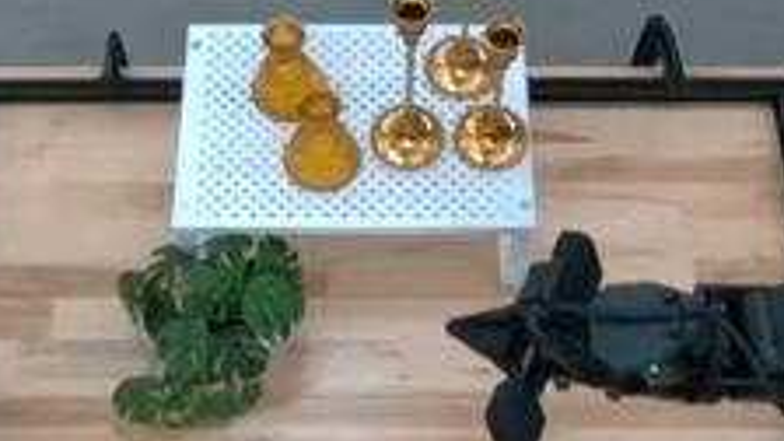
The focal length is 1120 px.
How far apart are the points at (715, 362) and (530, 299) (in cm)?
13.5
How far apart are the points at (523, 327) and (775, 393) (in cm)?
19.9
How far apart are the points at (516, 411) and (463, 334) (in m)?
0.111
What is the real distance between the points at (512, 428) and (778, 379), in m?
0.187
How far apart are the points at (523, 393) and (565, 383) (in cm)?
6.4
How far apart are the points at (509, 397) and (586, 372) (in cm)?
6.6
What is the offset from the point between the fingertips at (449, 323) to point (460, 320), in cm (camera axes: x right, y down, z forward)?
0.8, -0.4, -0.9
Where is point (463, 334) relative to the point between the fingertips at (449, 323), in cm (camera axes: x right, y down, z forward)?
1.0, 0.8, -1.3
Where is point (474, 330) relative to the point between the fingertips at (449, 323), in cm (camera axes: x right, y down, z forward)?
1.8, 0.4, -2.5
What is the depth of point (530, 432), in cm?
82.3
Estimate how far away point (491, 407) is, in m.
0.815
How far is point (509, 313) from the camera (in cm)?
88.7
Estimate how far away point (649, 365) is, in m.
0.743
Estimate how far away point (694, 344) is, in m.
0.757
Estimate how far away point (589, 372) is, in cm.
83.4
